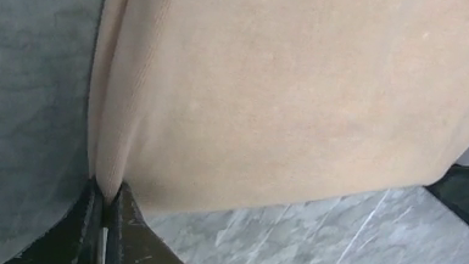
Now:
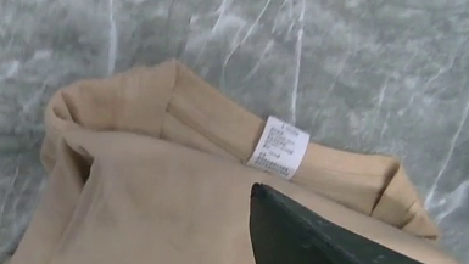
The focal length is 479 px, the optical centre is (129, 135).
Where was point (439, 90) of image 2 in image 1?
out of view
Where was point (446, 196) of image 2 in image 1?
out of view
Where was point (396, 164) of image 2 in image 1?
out of view
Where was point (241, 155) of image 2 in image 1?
out of view
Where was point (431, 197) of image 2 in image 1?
out of view
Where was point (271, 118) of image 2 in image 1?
out of view
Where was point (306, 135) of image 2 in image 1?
out of view
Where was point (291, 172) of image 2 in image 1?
out of view
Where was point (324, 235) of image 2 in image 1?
on the gripper
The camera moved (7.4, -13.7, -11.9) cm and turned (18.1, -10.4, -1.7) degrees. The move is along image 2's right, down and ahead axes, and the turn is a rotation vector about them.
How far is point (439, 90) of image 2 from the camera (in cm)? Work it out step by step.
In image 1: out of view, so can't triangulate
Depth by eye ≈ 30.2 cm
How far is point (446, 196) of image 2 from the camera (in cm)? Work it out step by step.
In image 1: out of view, so can't triangulate
Depth by eye ≈ 32.2 cm
